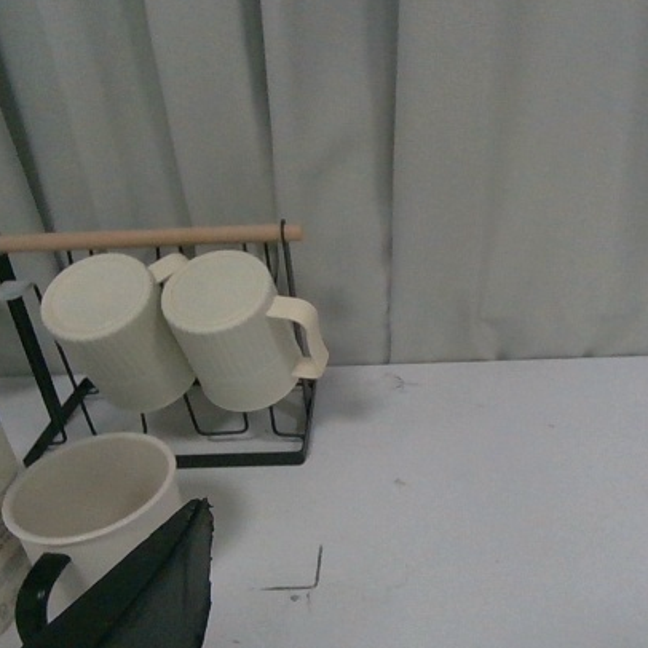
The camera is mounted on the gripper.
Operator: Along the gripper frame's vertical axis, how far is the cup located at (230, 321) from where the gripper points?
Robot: Down by 0.114 m
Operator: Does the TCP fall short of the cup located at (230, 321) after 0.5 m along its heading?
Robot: Nope
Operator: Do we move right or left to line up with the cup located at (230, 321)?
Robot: Left
